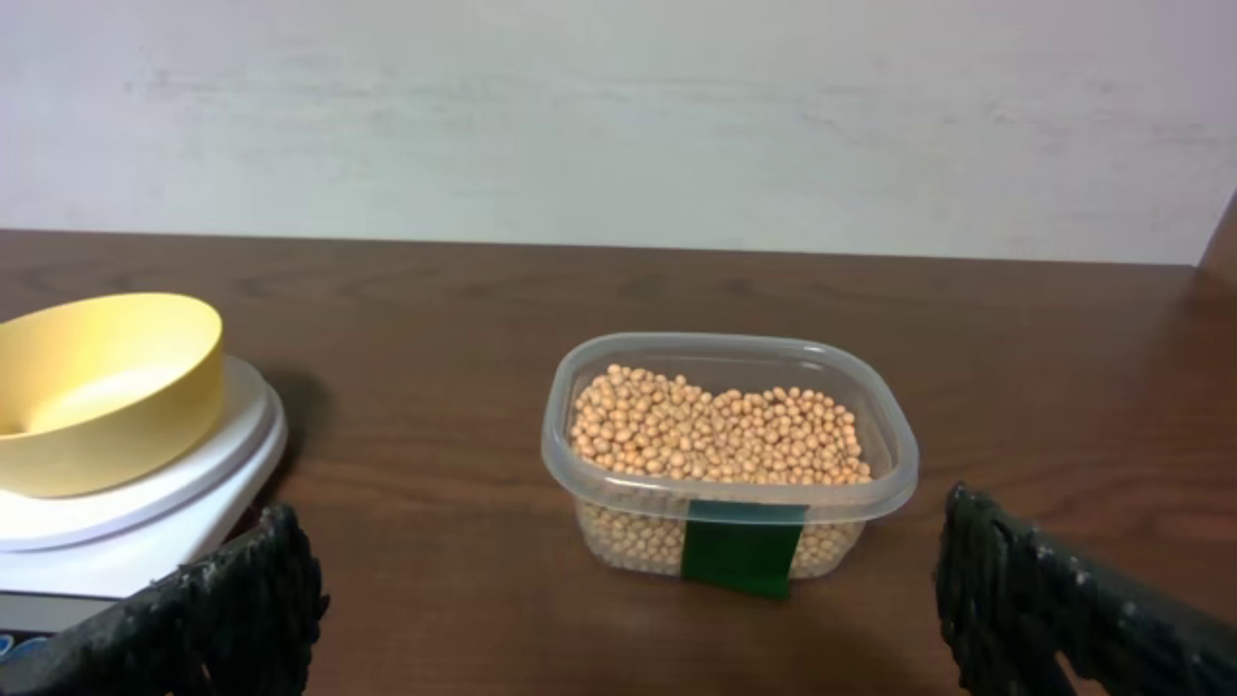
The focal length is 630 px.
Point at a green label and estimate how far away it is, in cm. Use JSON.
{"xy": [737, 553], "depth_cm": 27.1}
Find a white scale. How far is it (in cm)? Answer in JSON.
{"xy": [91, 544], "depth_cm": 27.5}
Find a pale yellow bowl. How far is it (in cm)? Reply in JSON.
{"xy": [109, 358], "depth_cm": 33.2}
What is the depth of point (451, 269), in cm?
57.8
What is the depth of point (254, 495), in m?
0.333
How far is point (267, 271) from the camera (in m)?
0.567
